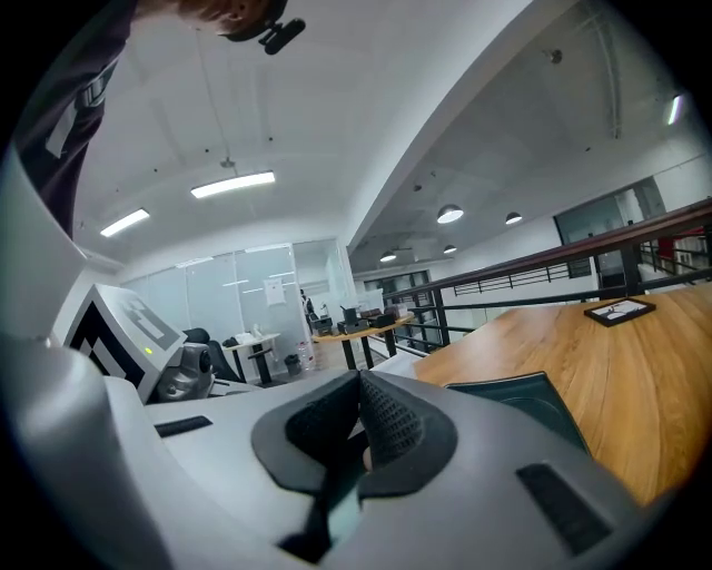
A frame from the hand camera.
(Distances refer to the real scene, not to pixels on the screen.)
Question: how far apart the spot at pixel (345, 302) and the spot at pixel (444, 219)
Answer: It's about 2.83 m.

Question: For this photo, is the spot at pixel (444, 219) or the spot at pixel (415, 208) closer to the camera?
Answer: It's the spot at pixel (444, 219).

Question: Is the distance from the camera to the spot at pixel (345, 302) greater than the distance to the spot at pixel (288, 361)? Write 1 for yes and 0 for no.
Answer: 0

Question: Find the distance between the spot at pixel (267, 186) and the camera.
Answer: It's about 2.91 m away.

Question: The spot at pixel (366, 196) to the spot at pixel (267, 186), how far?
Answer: Looks like 2.17 m.

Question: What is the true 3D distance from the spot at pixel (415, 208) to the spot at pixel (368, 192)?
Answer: I get 3.40 m.

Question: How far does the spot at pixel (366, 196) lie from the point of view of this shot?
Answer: Somewhere near 2.33 m.

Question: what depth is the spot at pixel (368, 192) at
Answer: Roughly 2.22 m from the viewpoint.

